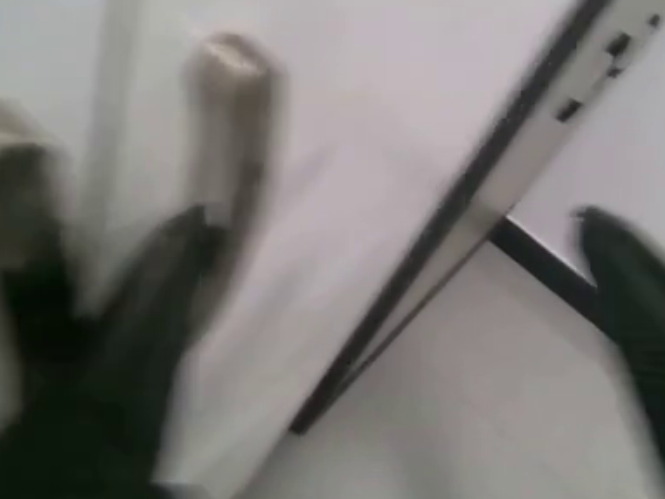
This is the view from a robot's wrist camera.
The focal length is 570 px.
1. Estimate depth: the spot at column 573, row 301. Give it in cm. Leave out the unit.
112.7
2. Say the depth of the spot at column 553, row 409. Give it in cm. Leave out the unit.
96.3
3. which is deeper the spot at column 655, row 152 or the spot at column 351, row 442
spot at column 655, row 152
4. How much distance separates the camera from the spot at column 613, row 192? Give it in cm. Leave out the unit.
101.3
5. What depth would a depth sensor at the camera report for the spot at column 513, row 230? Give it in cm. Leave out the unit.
113.2
